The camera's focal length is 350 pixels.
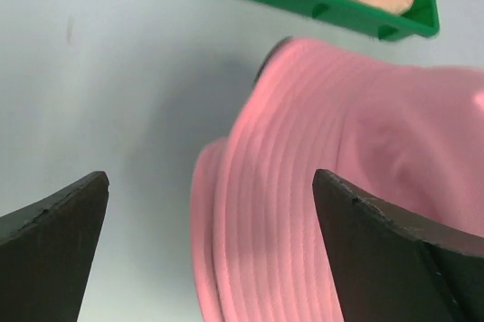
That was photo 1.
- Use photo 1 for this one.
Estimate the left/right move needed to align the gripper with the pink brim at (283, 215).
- right by 41 millimeters
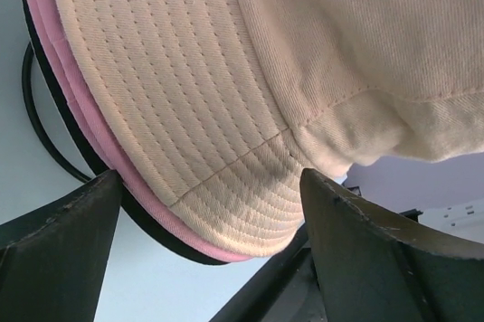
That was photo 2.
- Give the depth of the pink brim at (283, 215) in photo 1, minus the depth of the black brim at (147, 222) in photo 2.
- 46 millimeters
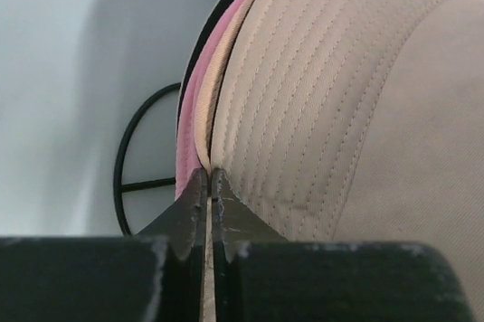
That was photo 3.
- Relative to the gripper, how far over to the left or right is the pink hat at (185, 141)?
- left by 9 millimeters
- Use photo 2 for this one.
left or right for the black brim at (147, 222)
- left
